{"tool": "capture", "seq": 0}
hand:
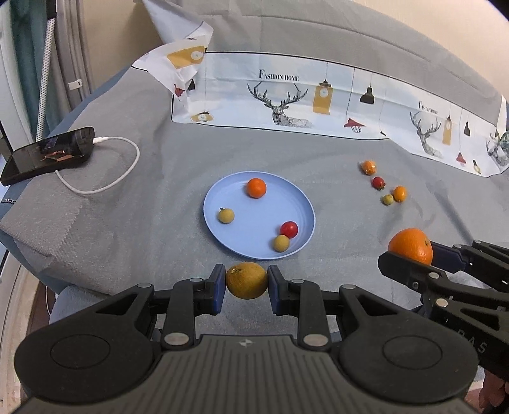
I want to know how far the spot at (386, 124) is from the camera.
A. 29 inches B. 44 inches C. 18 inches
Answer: A.
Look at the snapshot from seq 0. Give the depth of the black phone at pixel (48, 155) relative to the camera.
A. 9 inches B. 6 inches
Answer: A.
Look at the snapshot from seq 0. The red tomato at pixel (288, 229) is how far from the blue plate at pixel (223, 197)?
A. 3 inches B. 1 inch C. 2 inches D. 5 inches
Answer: D.
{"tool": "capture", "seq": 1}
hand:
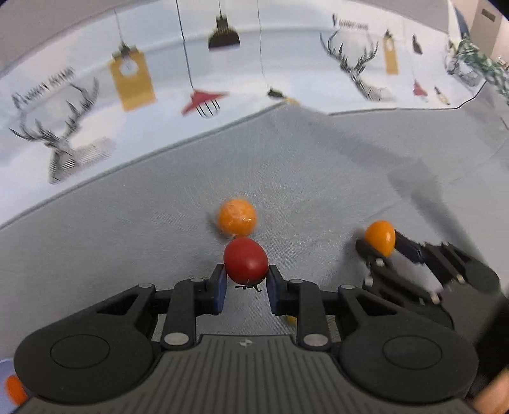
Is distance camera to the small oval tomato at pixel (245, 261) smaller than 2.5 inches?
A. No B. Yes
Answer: A.
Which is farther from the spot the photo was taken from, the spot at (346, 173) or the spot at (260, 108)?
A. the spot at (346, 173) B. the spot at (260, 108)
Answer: B.
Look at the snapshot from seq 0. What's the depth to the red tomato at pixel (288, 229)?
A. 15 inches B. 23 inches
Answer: A.
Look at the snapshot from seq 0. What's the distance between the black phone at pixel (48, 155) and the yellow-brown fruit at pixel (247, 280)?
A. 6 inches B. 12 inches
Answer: B.
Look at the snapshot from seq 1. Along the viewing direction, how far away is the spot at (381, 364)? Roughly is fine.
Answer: 2 inches
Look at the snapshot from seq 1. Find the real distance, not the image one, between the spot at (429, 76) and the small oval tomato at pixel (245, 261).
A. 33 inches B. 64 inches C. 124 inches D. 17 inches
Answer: A.
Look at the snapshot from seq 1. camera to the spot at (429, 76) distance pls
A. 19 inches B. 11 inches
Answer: A.
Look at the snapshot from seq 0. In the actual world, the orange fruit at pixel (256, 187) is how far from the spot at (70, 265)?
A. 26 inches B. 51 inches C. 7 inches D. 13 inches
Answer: D.
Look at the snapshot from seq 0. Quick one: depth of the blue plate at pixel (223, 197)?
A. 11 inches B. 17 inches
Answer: B.
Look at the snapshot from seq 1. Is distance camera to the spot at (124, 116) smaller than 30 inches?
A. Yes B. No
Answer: A.
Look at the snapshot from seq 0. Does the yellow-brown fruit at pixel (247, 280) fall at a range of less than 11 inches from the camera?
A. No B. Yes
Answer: B.
